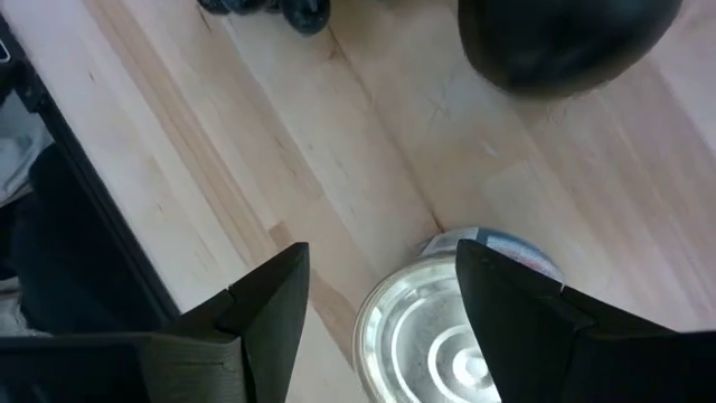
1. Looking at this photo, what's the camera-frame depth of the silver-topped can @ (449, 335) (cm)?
12.5
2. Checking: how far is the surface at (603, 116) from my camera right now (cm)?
13.1
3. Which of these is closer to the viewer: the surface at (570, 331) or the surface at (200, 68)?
surface at (570, 331)
